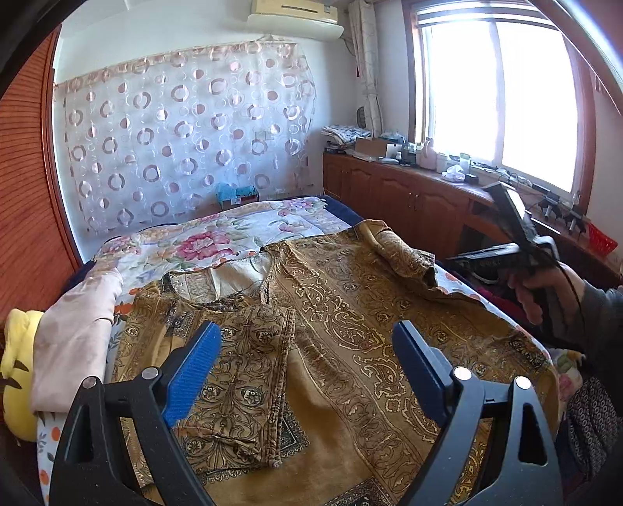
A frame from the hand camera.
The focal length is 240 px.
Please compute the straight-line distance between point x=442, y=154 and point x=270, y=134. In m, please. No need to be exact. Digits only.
1.4
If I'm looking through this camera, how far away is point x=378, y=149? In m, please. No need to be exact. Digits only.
1.7
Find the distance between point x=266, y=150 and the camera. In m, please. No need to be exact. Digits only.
1.9
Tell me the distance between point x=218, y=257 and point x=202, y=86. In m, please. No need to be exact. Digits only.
1.5
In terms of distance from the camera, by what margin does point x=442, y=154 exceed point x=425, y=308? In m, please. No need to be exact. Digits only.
1.1
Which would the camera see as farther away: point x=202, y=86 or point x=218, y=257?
point x=202, y=86
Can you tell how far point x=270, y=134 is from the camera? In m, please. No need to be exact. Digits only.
1.8
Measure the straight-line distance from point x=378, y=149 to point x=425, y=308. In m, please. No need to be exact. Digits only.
1.7
